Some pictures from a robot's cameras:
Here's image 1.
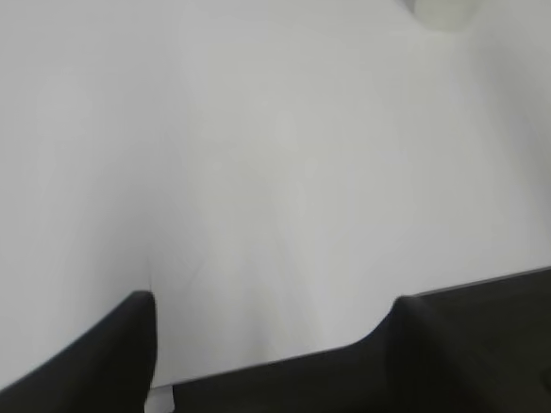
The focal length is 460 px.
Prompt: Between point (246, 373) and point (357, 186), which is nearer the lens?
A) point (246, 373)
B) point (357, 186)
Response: A

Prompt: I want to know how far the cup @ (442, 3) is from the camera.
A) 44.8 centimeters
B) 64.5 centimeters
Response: A

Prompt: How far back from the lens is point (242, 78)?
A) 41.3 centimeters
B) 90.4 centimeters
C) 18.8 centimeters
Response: A

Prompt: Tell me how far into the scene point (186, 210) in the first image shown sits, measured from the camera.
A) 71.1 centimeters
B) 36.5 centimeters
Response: B

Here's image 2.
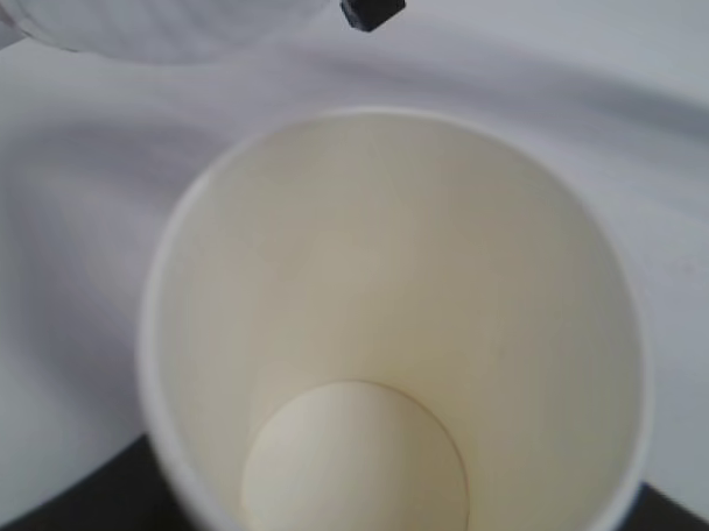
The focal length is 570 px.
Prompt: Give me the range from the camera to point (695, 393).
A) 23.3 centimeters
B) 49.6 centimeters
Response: A

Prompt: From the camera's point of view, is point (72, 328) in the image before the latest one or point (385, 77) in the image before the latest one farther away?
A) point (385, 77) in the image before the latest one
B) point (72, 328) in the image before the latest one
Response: A

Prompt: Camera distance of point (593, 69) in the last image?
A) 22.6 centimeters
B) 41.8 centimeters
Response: B

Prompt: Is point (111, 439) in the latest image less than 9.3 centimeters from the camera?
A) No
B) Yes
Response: A

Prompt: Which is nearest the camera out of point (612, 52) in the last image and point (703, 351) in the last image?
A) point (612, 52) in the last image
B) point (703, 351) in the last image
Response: B

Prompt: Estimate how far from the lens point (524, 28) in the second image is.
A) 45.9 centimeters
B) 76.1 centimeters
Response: A

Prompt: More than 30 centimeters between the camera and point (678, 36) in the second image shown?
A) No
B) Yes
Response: B

